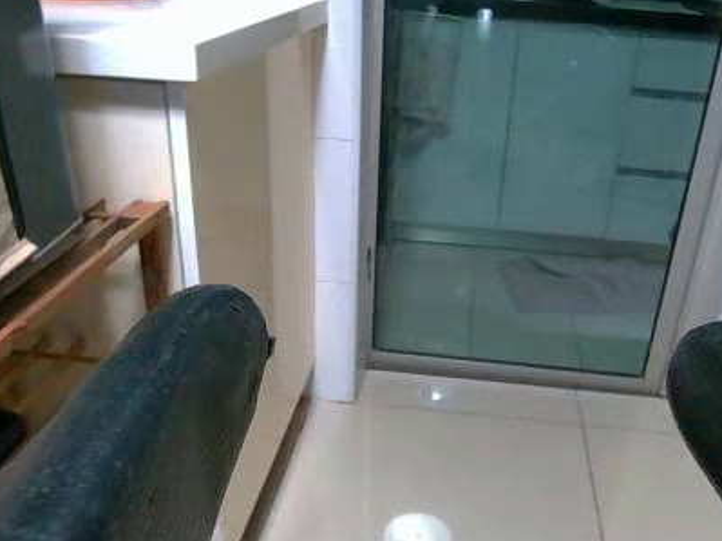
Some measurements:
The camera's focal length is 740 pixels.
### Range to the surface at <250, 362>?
Estimated at 100 millimetres.

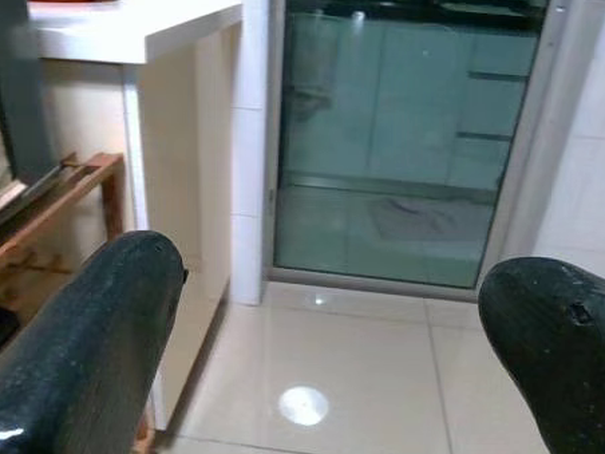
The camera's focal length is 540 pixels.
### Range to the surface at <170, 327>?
Estimated at 99 millimetres.

